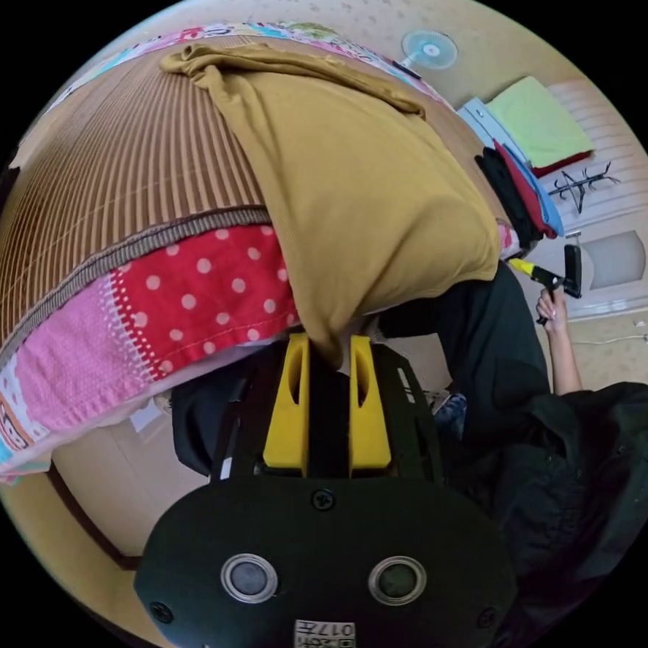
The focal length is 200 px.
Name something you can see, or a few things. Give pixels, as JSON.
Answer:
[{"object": "khaki long sleeve", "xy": [359, 171]}, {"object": "fan", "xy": [430, 50]}, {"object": "bamboo mat", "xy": [125, 166]}]

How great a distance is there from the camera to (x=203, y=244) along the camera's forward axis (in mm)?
100

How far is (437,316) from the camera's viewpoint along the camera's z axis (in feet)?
1.456

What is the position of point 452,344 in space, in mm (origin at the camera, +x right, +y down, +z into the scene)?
(287, 43, 404)

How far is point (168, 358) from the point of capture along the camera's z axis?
3.85 inches

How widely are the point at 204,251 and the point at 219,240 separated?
0.010 m

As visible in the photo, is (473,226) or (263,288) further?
(473,226)

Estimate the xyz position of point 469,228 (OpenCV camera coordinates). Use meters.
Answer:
(0.191, -0.132, 0.216)

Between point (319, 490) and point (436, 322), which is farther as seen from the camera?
point (436, 322)

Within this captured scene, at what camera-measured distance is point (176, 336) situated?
0.099m

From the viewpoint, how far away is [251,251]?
0.113 meters

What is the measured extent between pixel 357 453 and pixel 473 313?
0.427 meters

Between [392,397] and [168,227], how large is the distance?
145 mm

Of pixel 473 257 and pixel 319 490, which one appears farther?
pixel 473 257

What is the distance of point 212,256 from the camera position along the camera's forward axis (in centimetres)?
10.2

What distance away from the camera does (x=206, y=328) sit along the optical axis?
4.26 inches

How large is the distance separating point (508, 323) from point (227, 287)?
462 mm

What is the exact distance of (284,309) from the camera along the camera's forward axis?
0.431ft
